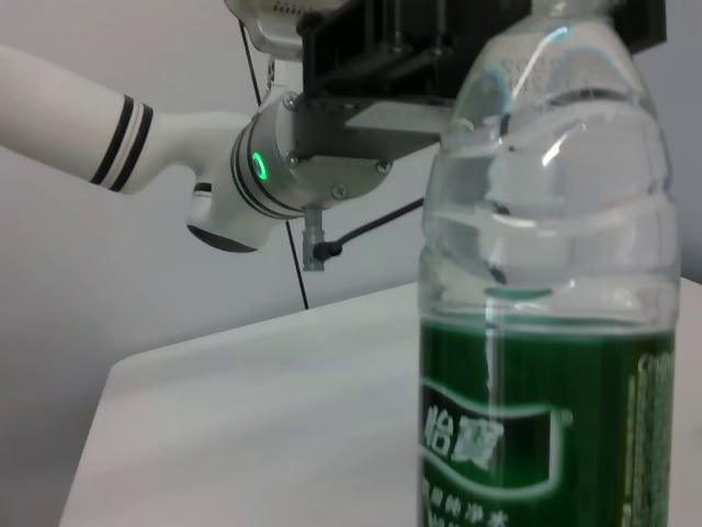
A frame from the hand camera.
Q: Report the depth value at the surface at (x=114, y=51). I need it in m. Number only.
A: 0.692
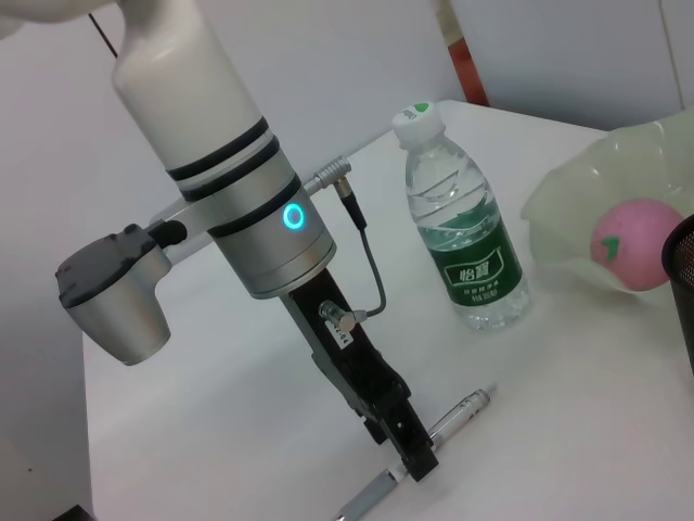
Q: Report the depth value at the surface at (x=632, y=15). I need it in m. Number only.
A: 0.598
